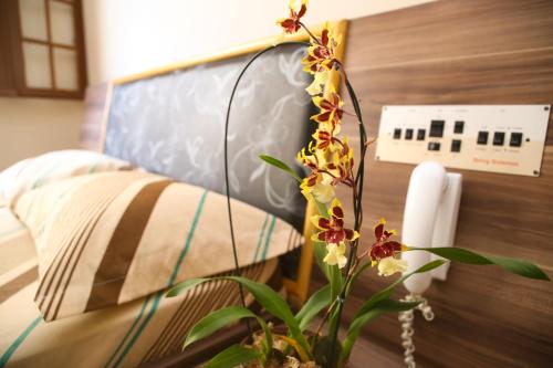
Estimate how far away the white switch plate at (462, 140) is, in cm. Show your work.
Edge pixels: (379, 124), (545, 141)
True span ≈ 29.1 cm
Apparent span = sqrt((545 - 379)^2 + (141 - 124)^2) = 167 px
Focal length ≈ 290 px
Depth = focal length * true span / apparent span = 290 * 29.1 / 167 = 50.5 cm
